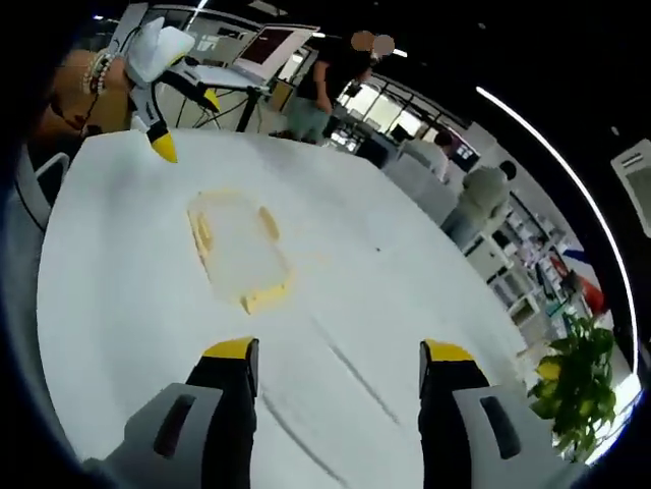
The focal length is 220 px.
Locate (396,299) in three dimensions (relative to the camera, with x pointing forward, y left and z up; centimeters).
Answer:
(36.8, -11.2, -9.1)

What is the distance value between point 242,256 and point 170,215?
4.91 inches

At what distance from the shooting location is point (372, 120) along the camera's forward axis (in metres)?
5.236

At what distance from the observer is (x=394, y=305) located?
0.353m

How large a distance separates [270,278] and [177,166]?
11.18 inches

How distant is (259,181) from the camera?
0.402m

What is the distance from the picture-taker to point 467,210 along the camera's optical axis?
2.021m

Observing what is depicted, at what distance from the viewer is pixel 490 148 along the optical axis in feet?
13.895

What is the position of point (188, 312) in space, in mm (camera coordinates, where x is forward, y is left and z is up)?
(174, 145, -65)

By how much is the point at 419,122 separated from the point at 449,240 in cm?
580.9

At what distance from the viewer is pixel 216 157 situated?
384mm

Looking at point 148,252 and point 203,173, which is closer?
point 148,252

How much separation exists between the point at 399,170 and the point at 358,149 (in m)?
3.905

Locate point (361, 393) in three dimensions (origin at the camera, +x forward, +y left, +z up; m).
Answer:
(0.208, -0.033, -0.170)

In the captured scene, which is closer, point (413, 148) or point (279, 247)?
point (279, 247)

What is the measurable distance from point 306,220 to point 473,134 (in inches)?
255.71

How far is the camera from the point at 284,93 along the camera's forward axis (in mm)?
3888

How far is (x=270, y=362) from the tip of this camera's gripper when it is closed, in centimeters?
11.3

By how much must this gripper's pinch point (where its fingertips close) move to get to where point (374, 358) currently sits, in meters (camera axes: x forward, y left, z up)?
(0.128, -0.044, -0.090)

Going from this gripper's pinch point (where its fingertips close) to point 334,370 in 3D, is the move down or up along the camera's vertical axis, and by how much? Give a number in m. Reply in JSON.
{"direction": "down", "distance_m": 0.083}

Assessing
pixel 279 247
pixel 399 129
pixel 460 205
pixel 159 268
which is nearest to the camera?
pixel 159 268

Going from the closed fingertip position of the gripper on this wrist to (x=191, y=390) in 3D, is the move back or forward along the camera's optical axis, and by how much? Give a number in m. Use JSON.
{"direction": "back", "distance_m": 0.075}

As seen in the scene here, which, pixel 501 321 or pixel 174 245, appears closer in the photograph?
pixel 174 245

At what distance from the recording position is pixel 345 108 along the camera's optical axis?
492.7 centimetres

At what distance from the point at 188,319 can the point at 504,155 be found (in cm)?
660.6

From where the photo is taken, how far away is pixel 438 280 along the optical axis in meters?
0.519

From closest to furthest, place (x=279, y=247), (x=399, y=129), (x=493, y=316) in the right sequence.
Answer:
(x=279, y=247) → (x=493, y=316) → (x=399, y=129)
